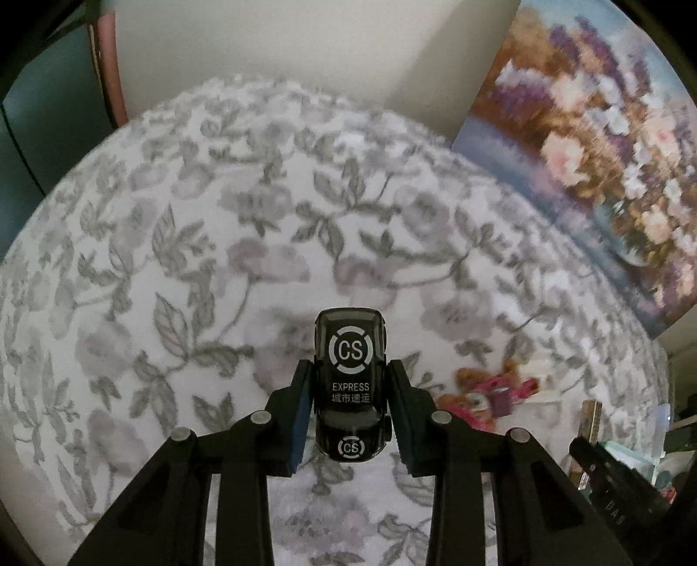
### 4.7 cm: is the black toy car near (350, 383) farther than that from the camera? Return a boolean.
true

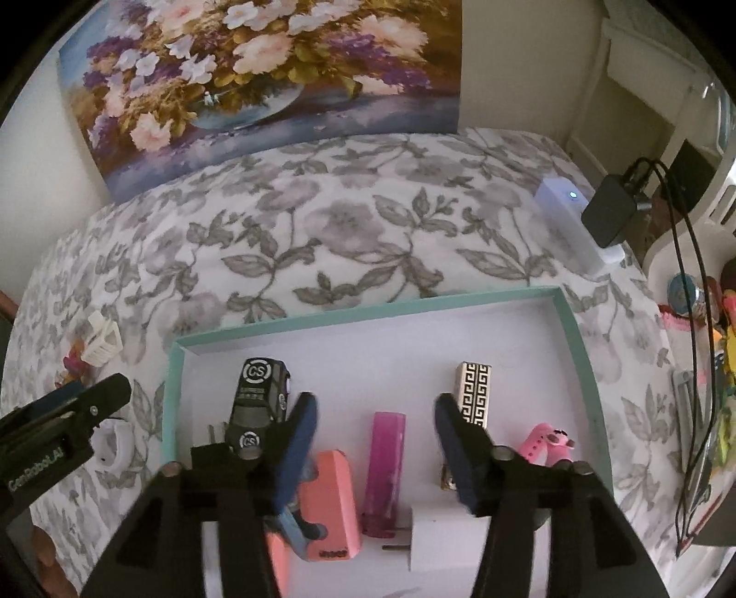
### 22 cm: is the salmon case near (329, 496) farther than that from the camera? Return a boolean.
false

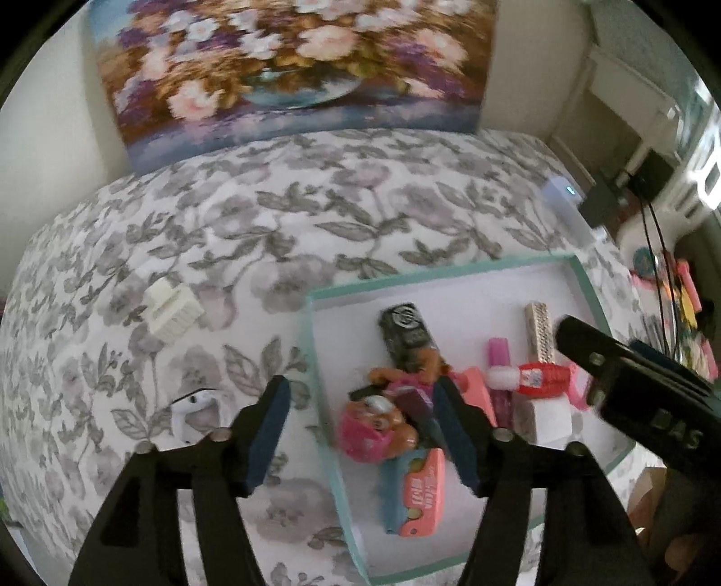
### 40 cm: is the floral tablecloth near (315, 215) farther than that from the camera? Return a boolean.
false

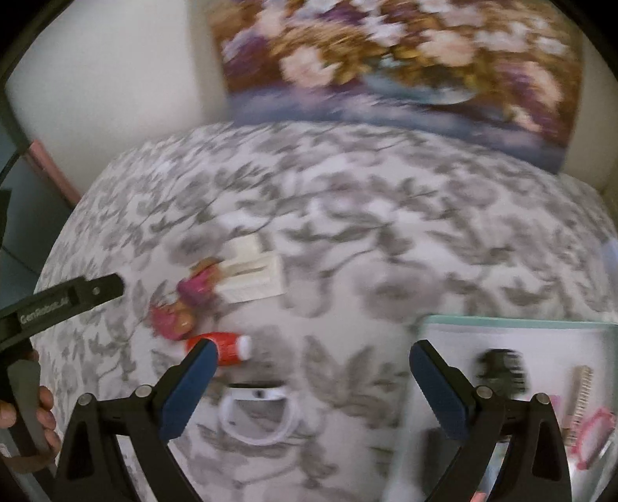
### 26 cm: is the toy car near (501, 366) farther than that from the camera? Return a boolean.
false

